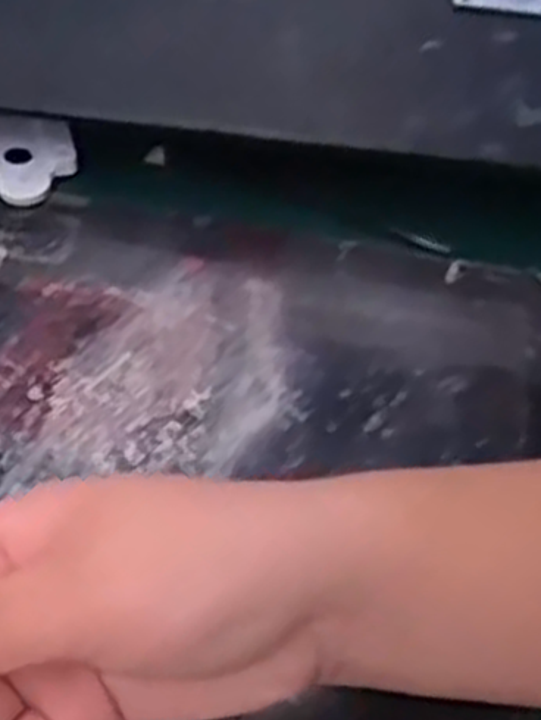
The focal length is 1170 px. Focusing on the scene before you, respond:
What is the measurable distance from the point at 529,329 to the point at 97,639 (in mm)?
235

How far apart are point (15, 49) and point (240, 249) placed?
11.8 centimetres

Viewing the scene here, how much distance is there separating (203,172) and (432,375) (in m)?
0.131

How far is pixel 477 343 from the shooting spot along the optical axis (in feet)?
1.391

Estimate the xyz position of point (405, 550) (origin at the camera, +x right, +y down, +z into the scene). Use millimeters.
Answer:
(33, 47, 285)

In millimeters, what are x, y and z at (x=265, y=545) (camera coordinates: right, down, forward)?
(-1, 43, 264)

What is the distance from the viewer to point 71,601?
255 millimetres

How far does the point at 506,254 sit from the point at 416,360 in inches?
2.66

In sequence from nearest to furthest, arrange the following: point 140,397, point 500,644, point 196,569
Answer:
point 196,569, point 500,644, point 140,397

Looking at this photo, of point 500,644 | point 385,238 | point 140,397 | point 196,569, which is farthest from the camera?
point 385,238

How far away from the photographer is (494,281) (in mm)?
448

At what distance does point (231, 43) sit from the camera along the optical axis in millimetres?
480

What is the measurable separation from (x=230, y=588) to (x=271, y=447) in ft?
0.451

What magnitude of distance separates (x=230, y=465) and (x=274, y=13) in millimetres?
207

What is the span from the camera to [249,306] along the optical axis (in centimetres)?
43.6

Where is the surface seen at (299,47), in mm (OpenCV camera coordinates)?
(12, -124, 482)

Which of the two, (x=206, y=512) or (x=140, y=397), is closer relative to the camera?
(x=206, y=512)

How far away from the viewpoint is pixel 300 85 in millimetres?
469

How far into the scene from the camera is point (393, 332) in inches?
16.81

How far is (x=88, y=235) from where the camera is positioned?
0.455 m

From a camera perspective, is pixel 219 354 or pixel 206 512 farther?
pixel 219 354

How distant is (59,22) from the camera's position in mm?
487

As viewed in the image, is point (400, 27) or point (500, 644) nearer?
point (500, 644)
